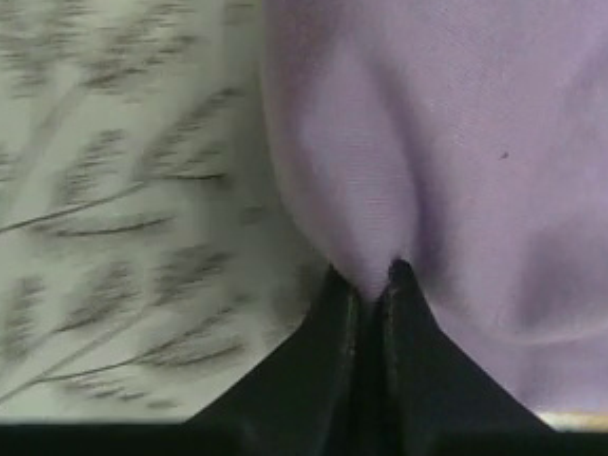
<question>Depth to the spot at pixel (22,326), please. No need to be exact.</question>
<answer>Estimated at 163 millimeters.</answer>
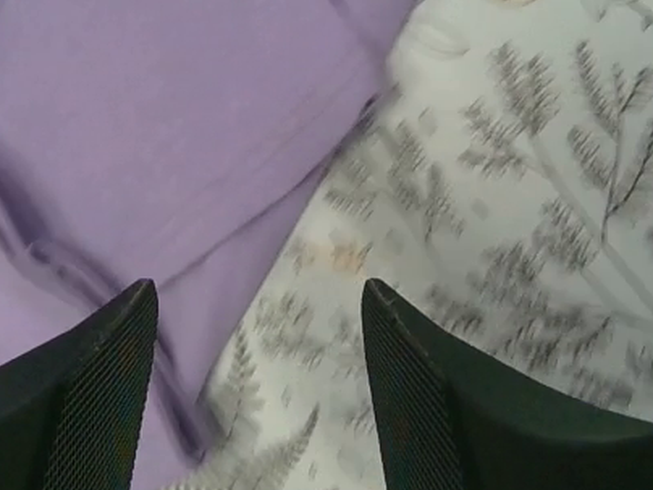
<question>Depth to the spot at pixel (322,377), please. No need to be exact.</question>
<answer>Estimated at 211 millimeters.</answer>
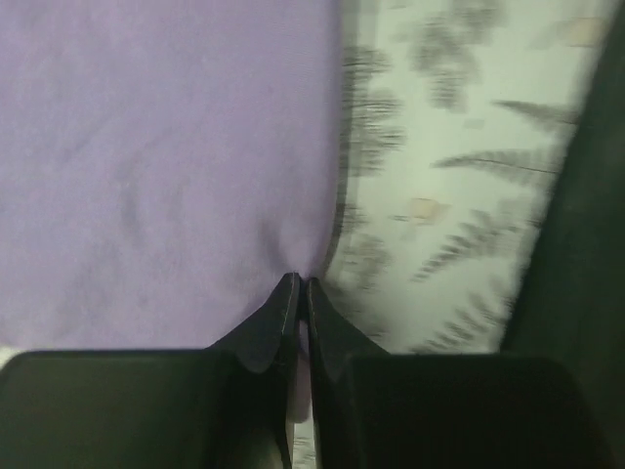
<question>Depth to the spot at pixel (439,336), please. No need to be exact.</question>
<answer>Estimated at 145 millimeters.</answer>
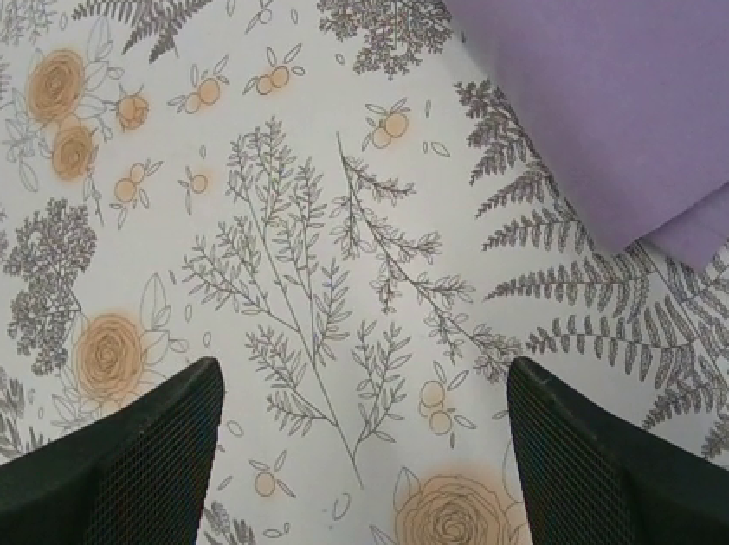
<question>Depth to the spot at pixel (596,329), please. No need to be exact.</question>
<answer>Estimated at 226 millimeters.</answer>
